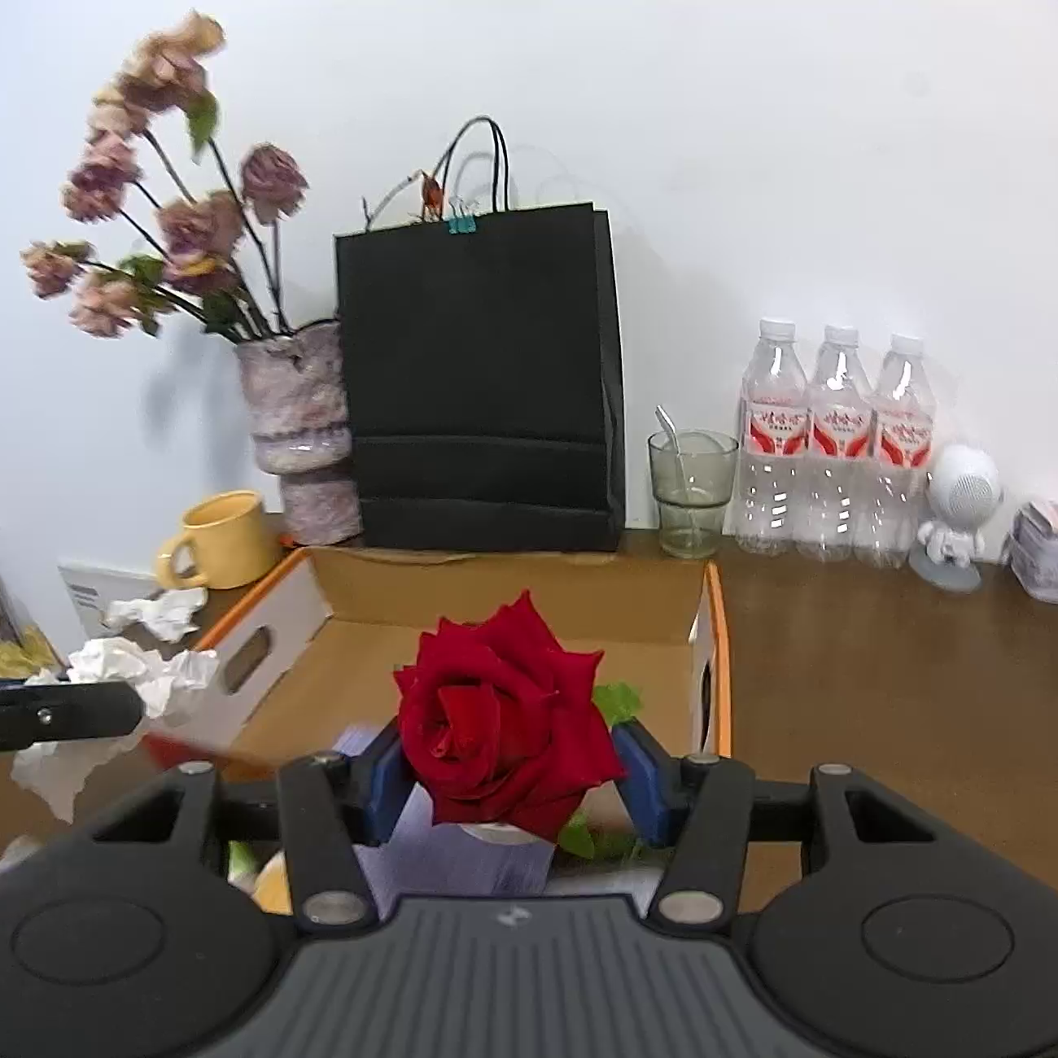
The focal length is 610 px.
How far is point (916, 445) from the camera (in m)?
0.456
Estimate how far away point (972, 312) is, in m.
0.415
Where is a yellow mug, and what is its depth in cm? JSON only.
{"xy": [231, 541], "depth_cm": 57.4}
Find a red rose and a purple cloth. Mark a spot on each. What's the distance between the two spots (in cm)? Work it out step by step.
Red rose: pixel (503, 729), depth ≈ 11.9 cm
Purple cloth: pixel (439, 861), depth ≈ 20.4 cm
Offset in the image plane ≈ 7.6 cm
Depth offset = 20.4 - 11.9 = 8.5 cm
Straight-line distance = √(offset in the image plane² + depth offset²) = √(7.6² + 8.5²) = 11.4 cm
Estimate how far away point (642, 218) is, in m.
0.488
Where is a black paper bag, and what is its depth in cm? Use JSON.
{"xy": [480, 339], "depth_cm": 49.1}
